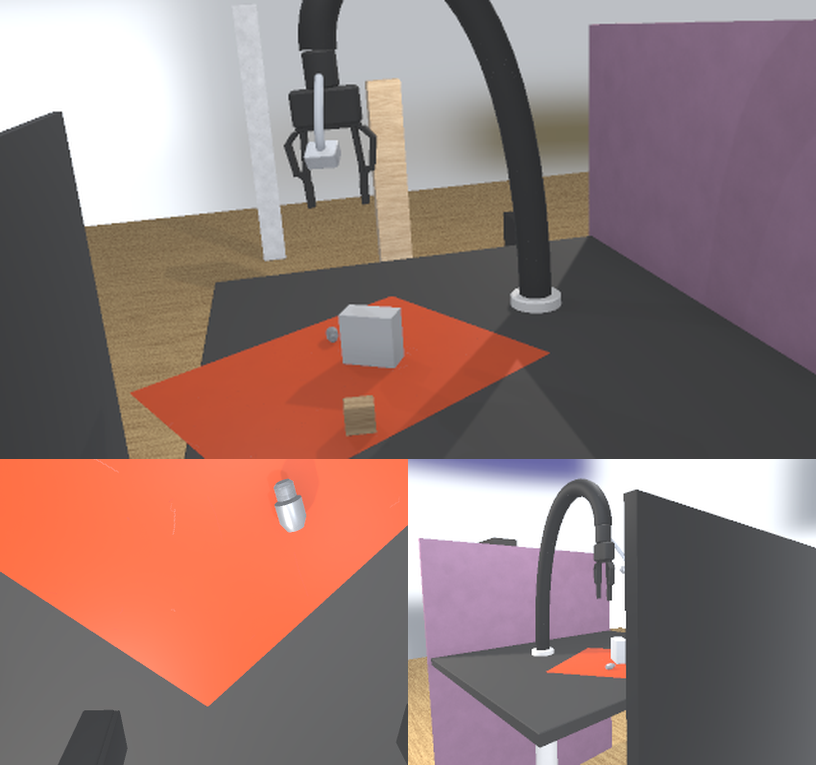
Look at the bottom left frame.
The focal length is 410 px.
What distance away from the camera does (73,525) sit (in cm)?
33.2

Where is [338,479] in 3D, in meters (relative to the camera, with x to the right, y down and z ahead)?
(0.098, -0.096, 0.301)

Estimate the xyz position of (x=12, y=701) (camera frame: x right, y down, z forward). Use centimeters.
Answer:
(-19.6, 9.2, 42.6)

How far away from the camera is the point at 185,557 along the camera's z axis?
0.338 m

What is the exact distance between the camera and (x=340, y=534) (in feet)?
1.048

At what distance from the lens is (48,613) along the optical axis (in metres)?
0.373

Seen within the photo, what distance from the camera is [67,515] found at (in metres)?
0.329

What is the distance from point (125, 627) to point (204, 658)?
7.8 centimetres

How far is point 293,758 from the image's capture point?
1.440 feet

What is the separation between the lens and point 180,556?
13.30 inches

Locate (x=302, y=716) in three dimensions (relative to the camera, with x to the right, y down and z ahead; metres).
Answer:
(0.101, 0.107, 0.410)

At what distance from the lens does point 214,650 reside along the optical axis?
37.9cm

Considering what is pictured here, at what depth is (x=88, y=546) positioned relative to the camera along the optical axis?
33.9 cm
